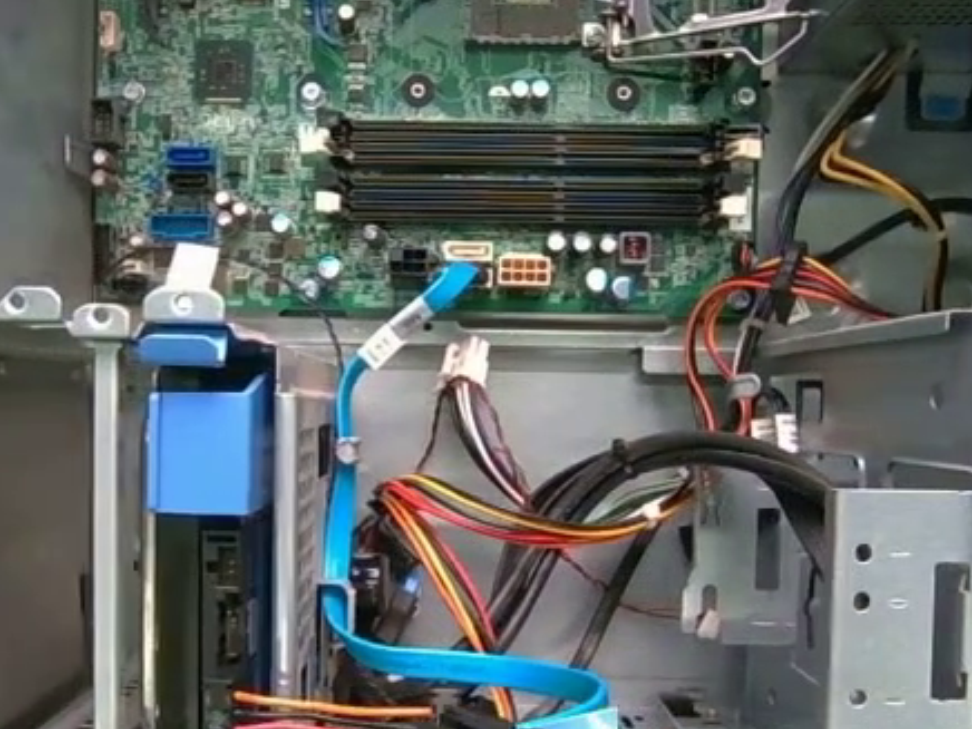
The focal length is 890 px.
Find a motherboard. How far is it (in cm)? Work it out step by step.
Pixel: (362, 90)
Edges: (97, 97), (761, 102)
Size in the image = sqrt((761 - 97)**2 + (102 - 97)**2) = 664 px
True size ~ 24.3 cm
Distance from the camera = focal length * true size / size in the image = 890 * 24.3 / 664 = 32.6 cm
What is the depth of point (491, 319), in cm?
33.7
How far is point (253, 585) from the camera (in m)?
0.20
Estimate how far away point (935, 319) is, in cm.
19.4
